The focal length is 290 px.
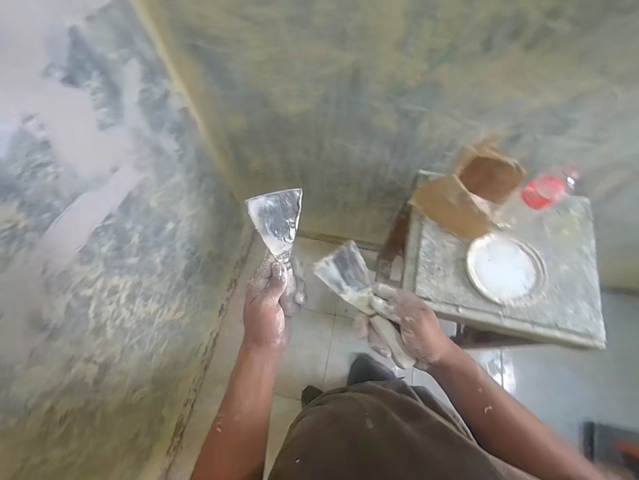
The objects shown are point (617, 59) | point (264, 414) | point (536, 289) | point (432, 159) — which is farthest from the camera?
point (432, 159)

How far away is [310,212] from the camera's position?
4.437ft

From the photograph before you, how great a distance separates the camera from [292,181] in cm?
115.1

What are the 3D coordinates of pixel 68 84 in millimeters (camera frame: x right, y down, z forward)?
(-444, -275, 515)

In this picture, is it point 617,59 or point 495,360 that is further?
point 495,360

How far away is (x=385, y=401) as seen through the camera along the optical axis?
395 mm

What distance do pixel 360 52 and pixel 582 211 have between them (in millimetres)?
680

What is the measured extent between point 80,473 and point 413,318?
96.9cm

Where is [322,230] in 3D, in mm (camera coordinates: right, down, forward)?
(14, -47, 1462)

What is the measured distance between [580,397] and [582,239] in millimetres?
1307

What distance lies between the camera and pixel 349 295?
14.67 inches

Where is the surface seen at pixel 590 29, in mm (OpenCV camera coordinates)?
(485, -376, 521)

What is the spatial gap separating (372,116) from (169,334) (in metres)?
0.975

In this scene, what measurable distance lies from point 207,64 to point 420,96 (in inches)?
21.30

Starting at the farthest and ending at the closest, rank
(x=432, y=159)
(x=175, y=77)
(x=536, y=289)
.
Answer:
(x=432, y=159)
(x=175, y=77)
(x=536, y=289)

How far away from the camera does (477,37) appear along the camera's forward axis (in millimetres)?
564

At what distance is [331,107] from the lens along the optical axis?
79.3 centimetres

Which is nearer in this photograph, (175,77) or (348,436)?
(348,436)

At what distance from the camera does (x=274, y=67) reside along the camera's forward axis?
70.8 cm

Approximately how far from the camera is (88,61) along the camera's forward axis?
0.543 m

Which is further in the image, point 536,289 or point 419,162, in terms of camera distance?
point 419,162

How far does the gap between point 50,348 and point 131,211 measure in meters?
0.329

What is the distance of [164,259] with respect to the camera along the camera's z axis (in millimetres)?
904
